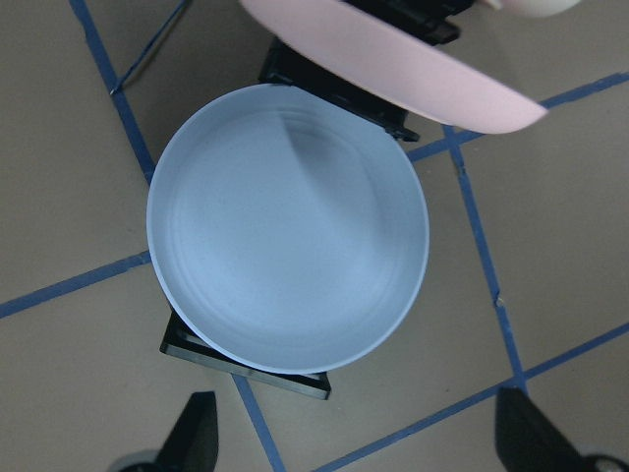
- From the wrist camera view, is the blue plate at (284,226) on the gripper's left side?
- yes
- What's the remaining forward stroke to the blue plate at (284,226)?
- 19.1 cm
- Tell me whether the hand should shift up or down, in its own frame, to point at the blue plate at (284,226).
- up
